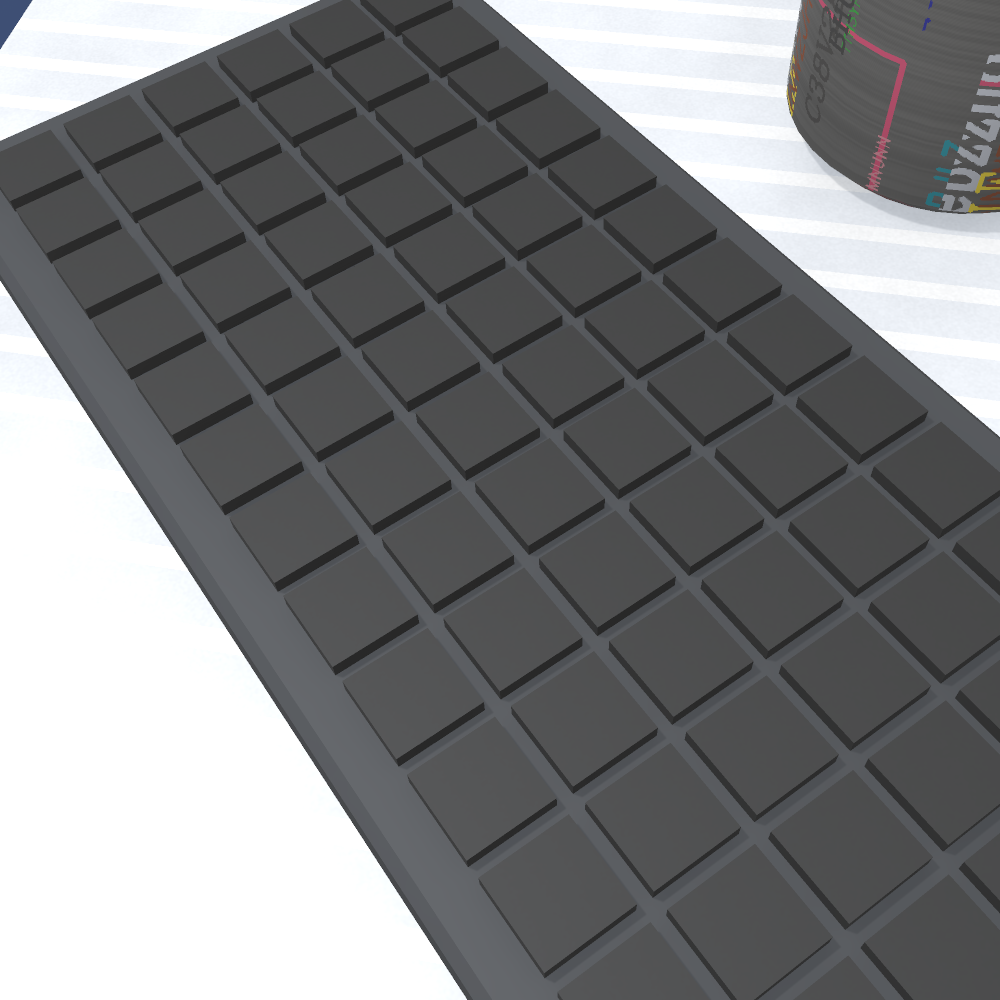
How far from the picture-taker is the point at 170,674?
0.218 m

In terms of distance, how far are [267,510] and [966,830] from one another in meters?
0.121

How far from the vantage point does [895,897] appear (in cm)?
17.8

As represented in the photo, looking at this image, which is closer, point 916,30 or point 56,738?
point 56,738

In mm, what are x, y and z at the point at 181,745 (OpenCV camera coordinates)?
(-53, 41, 211)

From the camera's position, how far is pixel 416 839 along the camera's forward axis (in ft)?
0.608

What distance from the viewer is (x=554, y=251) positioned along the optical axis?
0.247 meters

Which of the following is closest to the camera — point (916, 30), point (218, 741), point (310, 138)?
point (218, 741)

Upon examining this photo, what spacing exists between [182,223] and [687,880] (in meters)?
0.163

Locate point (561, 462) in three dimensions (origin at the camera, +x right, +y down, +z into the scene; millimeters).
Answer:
(11, -7, 219)

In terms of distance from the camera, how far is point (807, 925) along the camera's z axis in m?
0.173

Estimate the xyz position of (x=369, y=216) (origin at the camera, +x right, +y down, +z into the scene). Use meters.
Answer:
(-0.026, -0.058, 0.255)

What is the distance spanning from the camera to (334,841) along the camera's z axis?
0.657ft

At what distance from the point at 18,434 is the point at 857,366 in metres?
0.162

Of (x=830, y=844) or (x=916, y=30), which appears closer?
(x=830, y=844)

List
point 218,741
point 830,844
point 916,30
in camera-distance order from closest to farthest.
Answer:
point 830,844
point 218,741
point 916,30

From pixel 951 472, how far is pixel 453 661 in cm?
9.0

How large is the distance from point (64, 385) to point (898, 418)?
0.534 ft

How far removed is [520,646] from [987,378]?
114 millimetres

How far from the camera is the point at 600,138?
27.0 cm

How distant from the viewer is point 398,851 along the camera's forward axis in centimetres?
18.5

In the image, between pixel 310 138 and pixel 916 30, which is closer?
pixel 916 30

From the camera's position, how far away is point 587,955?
0.175 meters
